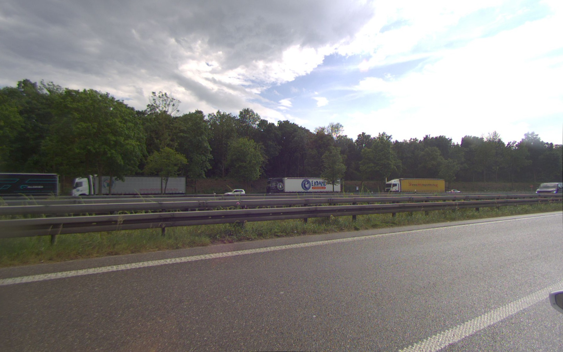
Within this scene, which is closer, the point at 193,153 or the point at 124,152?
the point at 124,152

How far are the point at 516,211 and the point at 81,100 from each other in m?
39.9

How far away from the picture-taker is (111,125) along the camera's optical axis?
1219 inches

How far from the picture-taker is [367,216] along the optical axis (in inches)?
394

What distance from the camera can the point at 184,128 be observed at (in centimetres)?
6047

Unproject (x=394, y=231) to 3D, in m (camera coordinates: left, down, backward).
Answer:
(-3.19, 1.46, -8.33)

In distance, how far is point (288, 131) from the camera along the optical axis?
78099 millimetres

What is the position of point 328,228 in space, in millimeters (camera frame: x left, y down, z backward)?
(-1284, 1369, -8227)

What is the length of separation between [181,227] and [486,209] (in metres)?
13.3

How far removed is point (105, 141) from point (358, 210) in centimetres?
3089

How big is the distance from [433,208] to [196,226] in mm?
10213

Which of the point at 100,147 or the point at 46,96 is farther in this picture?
the point at 46,96

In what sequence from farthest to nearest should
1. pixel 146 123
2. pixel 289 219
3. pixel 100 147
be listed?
pixel 146 123 > pixel 100 147 > pixel 289 219

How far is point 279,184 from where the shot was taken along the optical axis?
5943cm

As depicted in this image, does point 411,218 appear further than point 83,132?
No

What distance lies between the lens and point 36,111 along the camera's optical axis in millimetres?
47841

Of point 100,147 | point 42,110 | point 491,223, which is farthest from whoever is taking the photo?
point 42,110

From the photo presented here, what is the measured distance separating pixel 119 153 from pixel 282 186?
33.1 metres

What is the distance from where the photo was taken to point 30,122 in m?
47.0

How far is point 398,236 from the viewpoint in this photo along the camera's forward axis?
7561 millimetres

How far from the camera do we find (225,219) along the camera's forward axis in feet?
23.3

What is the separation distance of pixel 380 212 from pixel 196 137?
5314cm

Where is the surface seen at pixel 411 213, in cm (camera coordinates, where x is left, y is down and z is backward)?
(-487, 127, -1098)
